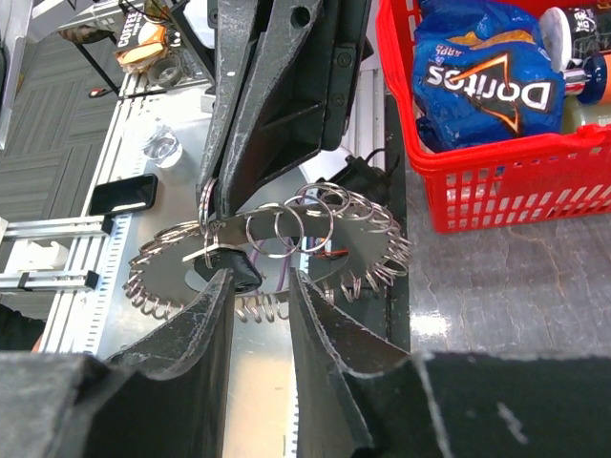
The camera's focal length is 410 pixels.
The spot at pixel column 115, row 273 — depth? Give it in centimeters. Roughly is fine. 71
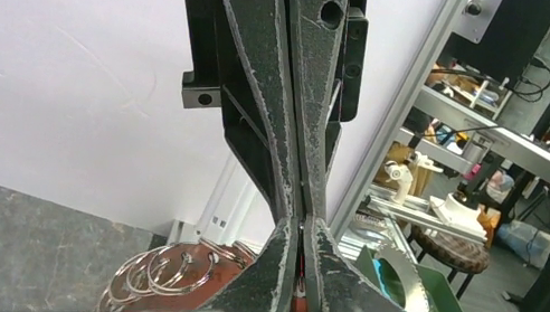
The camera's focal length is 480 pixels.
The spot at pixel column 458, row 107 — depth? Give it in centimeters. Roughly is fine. 94
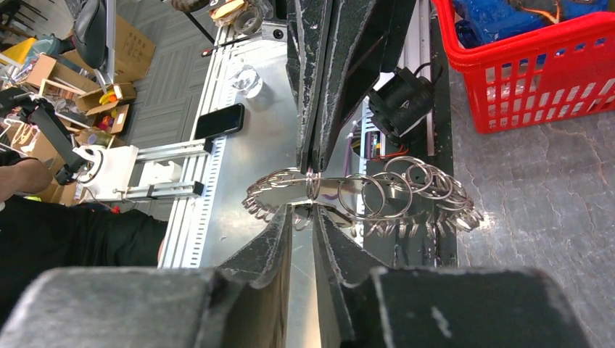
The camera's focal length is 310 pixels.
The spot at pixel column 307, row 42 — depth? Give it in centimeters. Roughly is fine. 12
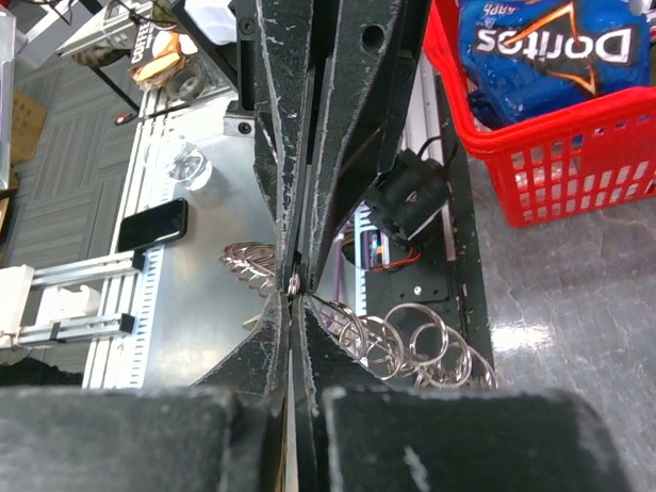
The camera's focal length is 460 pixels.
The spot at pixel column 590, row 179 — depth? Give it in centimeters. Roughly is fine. 46
